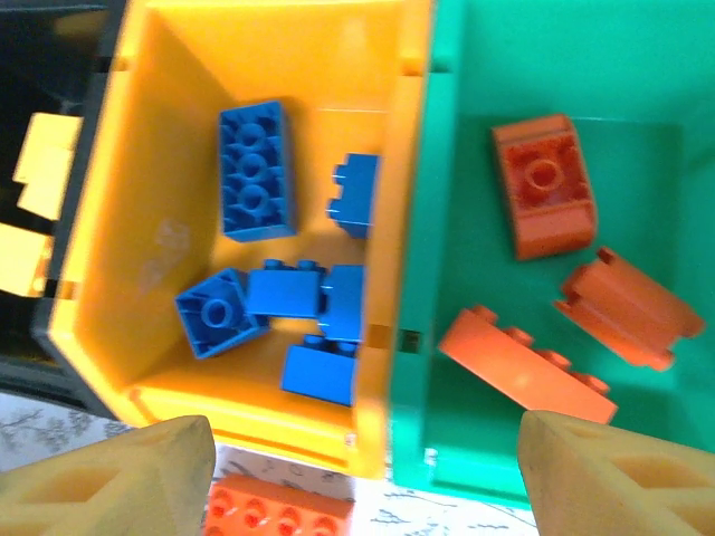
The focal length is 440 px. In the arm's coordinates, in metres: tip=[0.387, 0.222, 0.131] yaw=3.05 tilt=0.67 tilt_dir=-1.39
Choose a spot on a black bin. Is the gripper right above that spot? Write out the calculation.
Black bin: pixel (45, 46)
Going straight down, the gripper lands at: (392, 412)
Offset right in the image ~ -0.164 m
Offset up in the image ~ 0.166 m
Image right, in the arm's axes = (cos(yaw), sin(yaw)) = (cos(3.05), sin(3.05)) = (-0.996, 0.091)
Image up, in the arm's axes = (-sin(yaw), cos(yaw)) = (-0.091, -0.996)
Move = offset right * image right + offset up * image up = -0.164 * (-0.996, 0.091) + 0.166 * (-0.091, -0.996) = (0.148, -0.180) m
New position = tip + move = (0.387, 0.222) + (0.148, -0.180) = (0.535, 0.042) m
Length of the move = sqrt(0.148**2 + (-0.180)**2) = 0.233 m
Lined up (within 0.02 m)? 0.233 >= 0.02, so no
